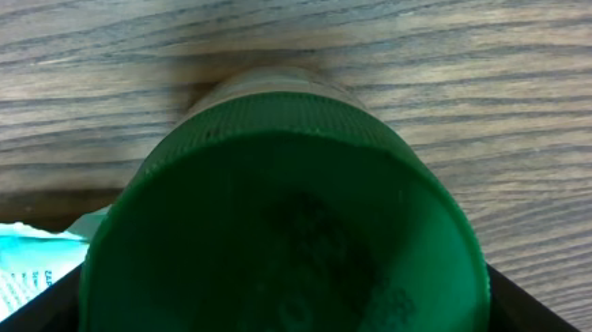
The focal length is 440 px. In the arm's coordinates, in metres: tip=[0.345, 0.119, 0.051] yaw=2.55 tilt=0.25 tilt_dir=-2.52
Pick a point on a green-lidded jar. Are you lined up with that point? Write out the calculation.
Green-lidded jar: at (286, 244)
Spot straight below the gripper: (277, 176)
Gap right in the picture ~ -0.003 m
Gap up in the picture ~ 0.021 m (measured in the arm's xy plane; from this camera angle, the point appears below the landing spot)
Picture right, in the arm's axes = (cos(yaw), sin(yaw)) = (cos(2.55), sin(2.55)) = (-0.830, 0.558)
Picture up, in the arm's axes = (-sin(yaw), cos(yaw)) = (-0.558, -0.830)
Move = gap right * picture right + gap up * picture up = -0.003 * (-0.830, 0.558) + 0.021 * (-0.558, -0.830) = (-0.009, -0.019) m
Target = tip + move = (0.345, 0.119) + (-0.009, -0.019) = (0.336, 0.100) m
Length of the move = sqrt((-0.009)**2 + (-0.019)**2) = 0.021 m
Lined up (within 0.02 m)? 0.021 >= 0.02, so no
